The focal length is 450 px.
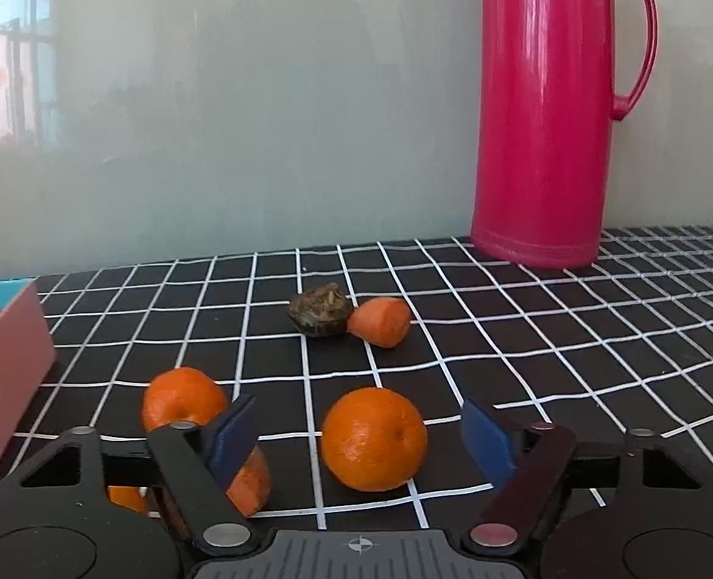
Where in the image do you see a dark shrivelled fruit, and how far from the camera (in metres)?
(320, 310), 0.284 metres

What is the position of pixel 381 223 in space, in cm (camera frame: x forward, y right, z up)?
(47.9, 2.6, 7.0)

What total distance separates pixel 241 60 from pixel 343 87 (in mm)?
105

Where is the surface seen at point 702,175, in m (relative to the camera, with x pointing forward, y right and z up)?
(0.520, 0.516, 0.172)

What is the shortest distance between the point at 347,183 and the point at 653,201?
0.422 metres

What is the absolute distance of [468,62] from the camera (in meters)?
0.424

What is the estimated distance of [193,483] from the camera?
0.074 m

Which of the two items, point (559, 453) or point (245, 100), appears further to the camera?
point (245, 100)

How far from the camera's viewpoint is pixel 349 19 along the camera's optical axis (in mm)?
391

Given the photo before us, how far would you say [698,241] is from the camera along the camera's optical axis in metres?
0.469

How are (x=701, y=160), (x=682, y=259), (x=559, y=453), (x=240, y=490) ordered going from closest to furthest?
1. (x=559, y=453)
2. (x=240, y=490)
3. (x=682, y=259)
4. (x=701, y=160)

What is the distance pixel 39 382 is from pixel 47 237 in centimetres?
26.3

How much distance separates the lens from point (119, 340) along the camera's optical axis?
0.943 feet

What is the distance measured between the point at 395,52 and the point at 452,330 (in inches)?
11.35

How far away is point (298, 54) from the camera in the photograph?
398 mm

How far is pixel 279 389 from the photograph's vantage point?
244 mm

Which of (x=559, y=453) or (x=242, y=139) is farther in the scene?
(x=242, y=139)

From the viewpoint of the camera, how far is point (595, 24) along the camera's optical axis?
1.013ft

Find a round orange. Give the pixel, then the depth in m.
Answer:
(375, 439), 0.165 m
